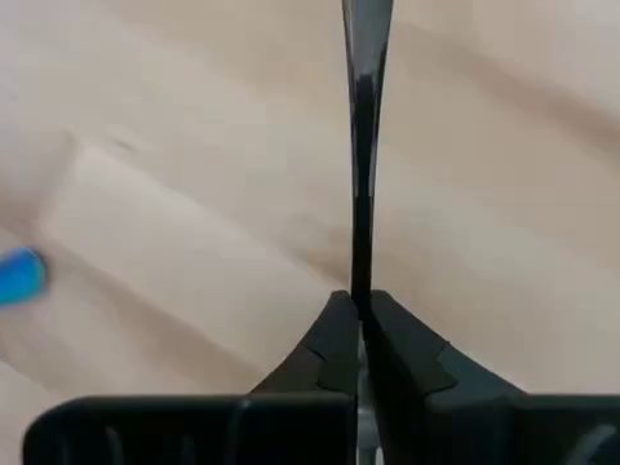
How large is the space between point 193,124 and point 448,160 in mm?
95

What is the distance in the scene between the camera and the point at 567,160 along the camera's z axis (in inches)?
5.35

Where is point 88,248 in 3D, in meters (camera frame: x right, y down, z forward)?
(-0.086, 0.006, 0.165)

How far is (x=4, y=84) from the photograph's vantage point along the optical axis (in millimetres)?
176

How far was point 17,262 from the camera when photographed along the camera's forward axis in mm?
163

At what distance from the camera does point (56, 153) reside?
0.170m

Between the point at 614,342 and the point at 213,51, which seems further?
the point at 213,51

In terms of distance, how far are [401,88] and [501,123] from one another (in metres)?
0.037

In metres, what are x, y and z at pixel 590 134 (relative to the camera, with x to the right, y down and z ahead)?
(0.094, -0.032, 0.135)

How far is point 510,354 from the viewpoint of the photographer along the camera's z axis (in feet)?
0.444

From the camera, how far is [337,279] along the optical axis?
14.7cm

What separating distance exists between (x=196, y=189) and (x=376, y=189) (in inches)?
2.62

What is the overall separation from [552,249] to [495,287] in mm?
22

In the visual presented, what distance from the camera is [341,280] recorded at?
5.77 inches

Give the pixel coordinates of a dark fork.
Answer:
(363, 155)

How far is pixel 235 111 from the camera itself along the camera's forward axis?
6.20 inches

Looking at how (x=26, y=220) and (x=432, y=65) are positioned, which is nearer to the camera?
(x=432, y=65)
